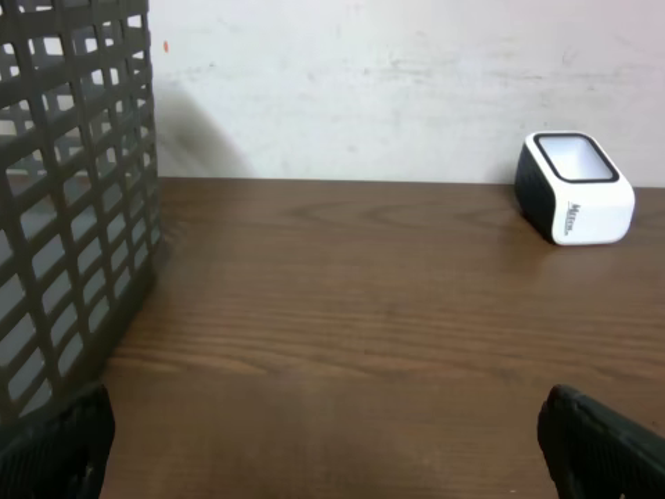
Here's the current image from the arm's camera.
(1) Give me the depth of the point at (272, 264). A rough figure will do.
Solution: 44 centimeters
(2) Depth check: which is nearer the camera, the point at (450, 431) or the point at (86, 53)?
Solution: the point at (86, 53)
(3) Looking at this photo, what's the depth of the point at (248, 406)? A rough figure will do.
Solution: 30 centimeters
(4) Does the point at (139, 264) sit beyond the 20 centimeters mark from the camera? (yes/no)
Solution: yes
